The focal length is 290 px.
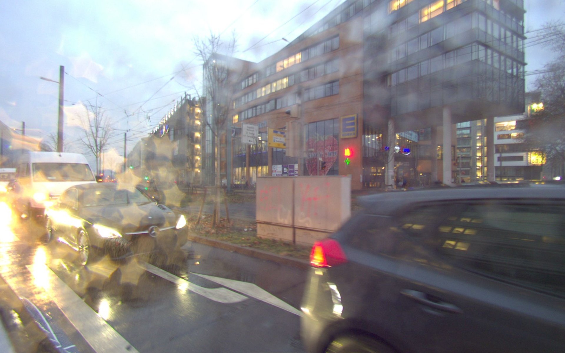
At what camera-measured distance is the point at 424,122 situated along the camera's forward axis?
1633 inches

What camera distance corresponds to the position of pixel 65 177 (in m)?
10.4

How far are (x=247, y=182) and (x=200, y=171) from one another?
2695 centimetres

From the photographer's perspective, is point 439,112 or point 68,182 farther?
point 439,112

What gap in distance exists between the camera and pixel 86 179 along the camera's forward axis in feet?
35.7

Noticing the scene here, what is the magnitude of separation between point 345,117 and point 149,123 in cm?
2505

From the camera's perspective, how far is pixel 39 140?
32888mm

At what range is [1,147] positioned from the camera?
62462mm

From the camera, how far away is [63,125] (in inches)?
860

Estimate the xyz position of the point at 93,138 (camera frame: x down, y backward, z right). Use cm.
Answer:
(-202, -1625, -1021)

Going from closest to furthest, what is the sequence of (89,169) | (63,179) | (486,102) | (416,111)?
(63,179), (89,169), (486,102), (416,111)

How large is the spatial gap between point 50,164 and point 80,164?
90 cm

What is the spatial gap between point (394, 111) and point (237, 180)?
3516cm

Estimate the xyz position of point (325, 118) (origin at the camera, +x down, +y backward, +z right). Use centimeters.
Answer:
(-802, -4269, 692)

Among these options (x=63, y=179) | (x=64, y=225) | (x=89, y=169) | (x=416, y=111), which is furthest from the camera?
(x=416, y=111)

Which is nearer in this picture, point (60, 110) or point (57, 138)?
point (60, 110)

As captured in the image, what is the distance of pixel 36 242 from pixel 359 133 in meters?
36.7

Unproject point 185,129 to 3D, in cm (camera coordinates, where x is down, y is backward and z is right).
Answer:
(-1185, -7747, -2446)

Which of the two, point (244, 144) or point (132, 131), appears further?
point (244, 144)

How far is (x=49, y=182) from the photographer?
31.4 ft

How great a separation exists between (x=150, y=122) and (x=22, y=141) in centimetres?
3014

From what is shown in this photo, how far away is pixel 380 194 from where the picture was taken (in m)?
1.87

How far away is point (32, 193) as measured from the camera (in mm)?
9318
